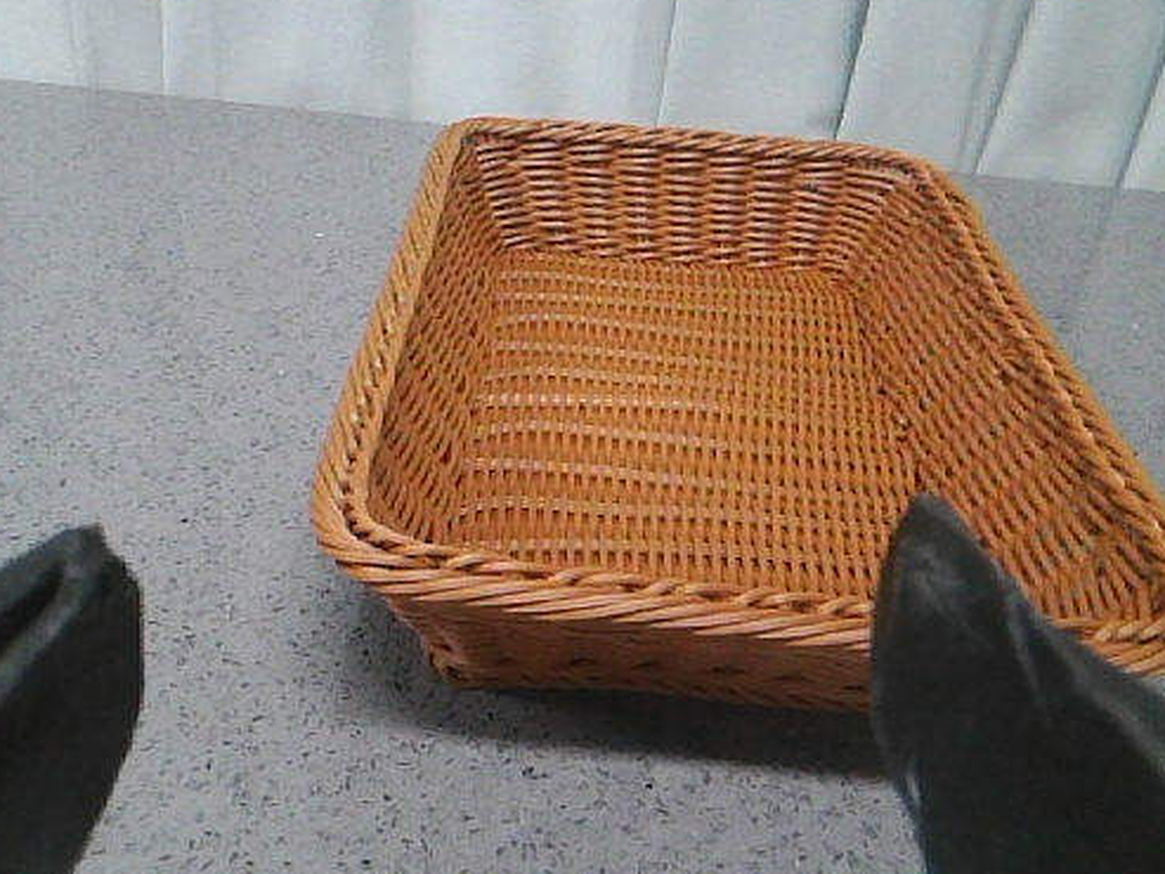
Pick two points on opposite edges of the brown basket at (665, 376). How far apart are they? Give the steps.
Actual size ≈ 24.3 cm
Edge pixels: (343, 392), (1124, 442)
Size in the image = √((1124 − 343)² + (442 − 392)²) = 783 px
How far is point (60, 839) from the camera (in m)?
0.09
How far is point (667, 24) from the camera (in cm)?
70.8
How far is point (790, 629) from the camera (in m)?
0.28
